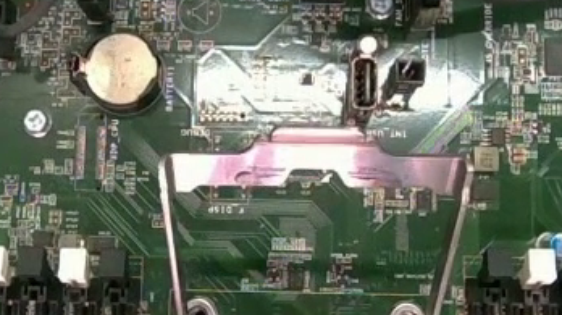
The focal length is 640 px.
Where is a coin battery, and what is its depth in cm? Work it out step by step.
Position in the image: (123, 70)
Opposite edges: (95, 39), (143, 110)
Size in the image = √((143 - 95)² + (110 - 39)²) = 86 px
Real size ≈ 2.3 cm
Distance from the camera = focal length · real size / size in the image = 640 · 2.3 / 86 = 17.1 cm
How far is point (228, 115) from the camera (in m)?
0.178
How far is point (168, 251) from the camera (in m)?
0.175
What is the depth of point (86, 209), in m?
0.176
